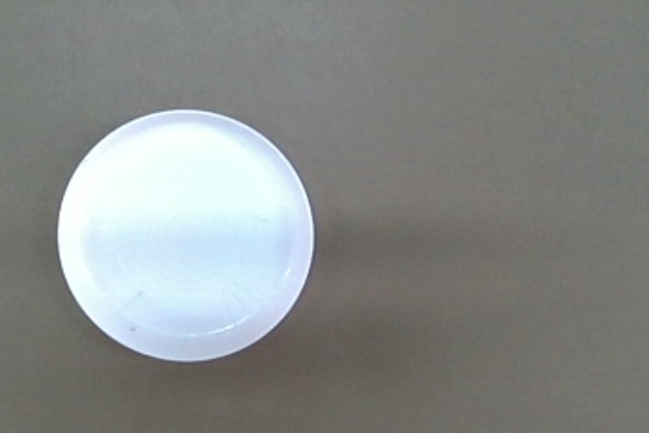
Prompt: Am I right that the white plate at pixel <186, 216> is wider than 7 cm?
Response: yes

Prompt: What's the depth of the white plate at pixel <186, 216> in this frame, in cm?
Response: The range from the camera to the white plate at pixel <186, 216> is 53.3 cm.

